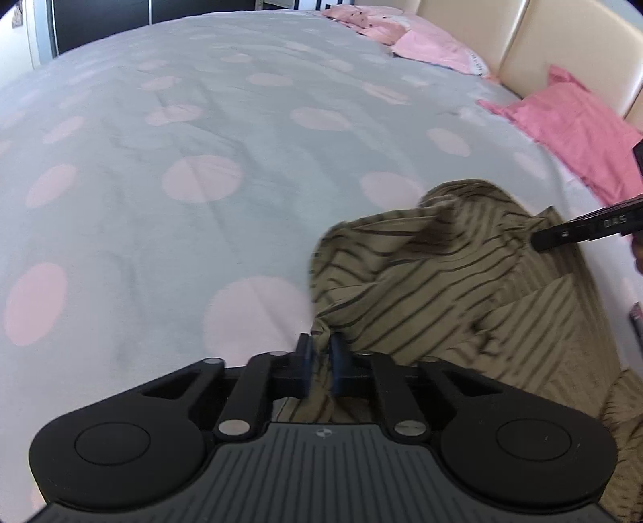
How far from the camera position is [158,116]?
29.3cm

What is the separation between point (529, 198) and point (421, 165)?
172mm

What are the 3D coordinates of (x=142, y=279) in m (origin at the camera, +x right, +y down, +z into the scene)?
(-0.119, 0.008, 0.174)

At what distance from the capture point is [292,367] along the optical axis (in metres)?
0.100

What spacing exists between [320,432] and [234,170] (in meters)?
0.240

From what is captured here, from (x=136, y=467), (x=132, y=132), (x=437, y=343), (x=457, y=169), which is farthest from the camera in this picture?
(x=457, y=169)

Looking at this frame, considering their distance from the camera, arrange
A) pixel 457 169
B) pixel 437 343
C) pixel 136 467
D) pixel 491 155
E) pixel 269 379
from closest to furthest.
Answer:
pixel 136 467 < pixel 269 379 < pixel 437 343 < pixel 457 169 < pixel 491 155

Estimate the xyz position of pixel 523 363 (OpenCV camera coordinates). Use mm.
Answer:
(127, 60, 153)

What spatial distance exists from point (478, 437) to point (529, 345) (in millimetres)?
150

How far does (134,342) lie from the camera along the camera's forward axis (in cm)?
15.0

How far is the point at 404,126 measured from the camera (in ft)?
1.190

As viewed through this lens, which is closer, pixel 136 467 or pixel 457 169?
pixel 136 467

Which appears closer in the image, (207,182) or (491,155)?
(207,182)

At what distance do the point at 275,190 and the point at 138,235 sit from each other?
117mm

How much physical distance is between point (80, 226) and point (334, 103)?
0.339 meters

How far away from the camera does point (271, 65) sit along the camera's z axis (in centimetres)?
43.9

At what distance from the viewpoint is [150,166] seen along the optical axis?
23.8 cm

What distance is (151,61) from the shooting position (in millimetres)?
424

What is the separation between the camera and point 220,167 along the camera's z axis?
0.249m

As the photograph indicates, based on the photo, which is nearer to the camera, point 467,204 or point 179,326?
point 179,326

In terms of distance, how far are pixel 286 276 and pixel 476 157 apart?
329mm

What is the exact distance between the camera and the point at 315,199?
0.244 m

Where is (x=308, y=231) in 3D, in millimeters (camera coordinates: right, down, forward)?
(-11, -27, 222)
